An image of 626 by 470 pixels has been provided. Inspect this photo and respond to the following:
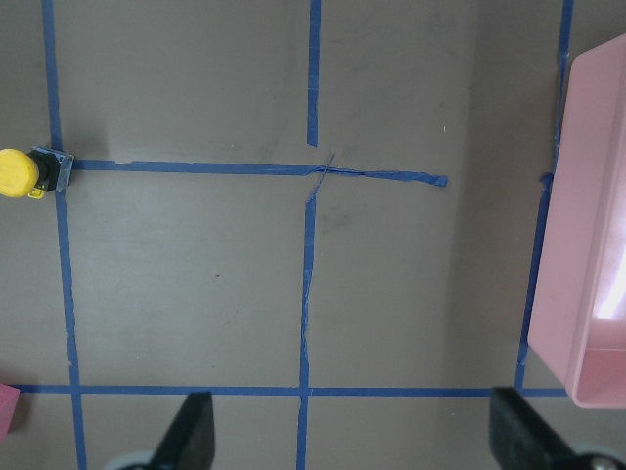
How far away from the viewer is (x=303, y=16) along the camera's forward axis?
0.41 meters

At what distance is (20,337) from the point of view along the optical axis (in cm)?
46.8

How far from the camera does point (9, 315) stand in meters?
0.46

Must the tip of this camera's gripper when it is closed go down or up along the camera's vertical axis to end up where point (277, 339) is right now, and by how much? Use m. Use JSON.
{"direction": "down", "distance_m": 0.051}

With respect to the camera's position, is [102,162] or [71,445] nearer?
[102,162]

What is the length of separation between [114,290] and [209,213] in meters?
0.13

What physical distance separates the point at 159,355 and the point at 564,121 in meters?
0.47

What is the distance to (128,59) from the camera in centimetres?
41.7

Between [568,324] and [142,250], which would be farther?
[142,250]

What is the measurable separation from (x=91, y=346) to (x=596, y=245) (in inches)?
19.18

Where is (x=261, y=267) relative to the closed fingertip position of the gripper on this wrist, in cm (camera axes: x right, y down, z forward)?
(-6.6, -2.6, 30.2)

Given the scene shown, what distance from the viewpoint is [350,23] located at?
418mm

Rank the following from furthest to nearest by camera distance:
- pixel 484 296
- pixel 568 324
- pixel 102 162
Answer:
pixel 484 296, pixel 102 162, pixel 568 324

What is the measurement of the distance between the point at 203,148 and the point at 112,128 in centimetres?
8.7

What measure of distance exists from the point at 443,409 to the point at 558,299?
0.580ft

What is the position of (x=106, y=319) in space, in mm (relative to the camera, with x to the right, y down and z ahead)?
(-215, 86, 468)

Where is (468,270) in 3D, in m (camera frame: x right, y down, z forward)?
(0.159, 0.036, 0.471)

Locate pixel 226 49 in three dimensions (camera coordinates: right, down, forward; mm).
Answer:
(-81, -173, 419)

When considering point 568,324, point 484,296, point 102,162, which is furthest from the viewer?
point 484,296

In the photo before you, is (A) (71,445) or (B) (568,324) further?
(A) (71,445)

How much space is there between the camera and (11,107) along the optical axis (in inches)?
16.63

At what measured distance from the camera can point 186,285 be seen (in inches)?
18.25

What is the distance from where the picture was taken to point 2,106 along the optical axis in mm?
422

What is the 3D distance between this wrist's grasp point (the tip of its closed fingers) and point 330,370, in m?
0.34

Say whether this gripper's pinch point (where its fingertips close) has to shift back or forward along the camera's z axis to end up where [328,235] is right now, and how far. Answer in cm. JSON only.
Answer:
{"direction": "forward", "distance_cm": 29.8}

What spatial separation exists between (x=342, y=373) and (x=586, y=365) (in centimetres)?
24.8

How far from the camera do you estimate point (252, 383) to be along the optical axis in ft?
1.60
